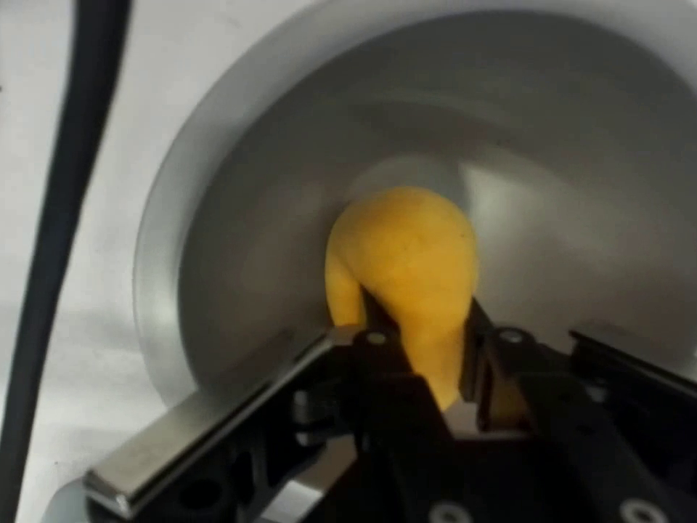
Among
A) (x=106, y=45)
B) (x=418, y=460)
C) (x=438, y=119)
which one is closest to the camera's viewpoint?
(x=418, y=460)

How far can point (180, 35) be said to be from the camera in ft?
0.352

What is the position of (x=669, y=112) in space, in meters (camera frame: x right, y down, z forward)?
(0.076, -0.035, 0.130)

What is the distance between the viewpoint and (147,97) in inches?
4.40

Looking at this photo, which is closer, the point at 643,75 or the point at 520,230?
the point at 643,75

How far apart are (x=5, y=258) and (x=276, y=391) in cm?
7.4

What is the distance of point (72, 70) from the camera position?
10.8cm

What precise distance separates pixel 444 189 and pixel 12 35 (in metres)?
0.105

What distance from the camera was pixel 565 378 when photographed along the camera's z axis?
10.5 centimetres

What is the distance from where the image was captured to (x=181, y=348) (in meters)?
0.136

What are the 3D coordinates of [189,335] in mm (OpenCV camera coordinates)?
(-41, 19, 137)

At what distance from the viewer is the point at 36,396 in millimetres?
139

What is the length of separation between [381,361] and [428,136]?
0.058 meters

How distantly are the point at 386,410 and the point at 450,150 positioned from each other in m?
0.074

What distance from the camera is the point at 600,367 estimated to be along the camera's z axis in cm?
12.5

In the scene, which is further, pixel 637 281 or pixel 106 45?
pixel 637 281

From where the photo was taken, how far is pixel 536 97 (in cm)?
12.9

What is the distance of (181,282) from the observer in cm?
13.0

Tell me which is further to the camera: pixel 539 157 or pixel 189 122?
pixel 539 157

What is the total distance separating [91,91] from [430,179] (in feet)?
0.277

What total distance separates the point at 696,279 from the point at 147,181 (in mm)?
144

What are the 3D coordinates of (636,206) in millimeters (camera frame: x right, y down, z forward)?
(75, -14, 144)

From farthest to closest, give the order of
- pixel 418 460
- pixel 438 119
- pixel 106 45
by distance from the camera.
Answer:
pixel 438 119 > pixel 106 45 > pixel 418 460
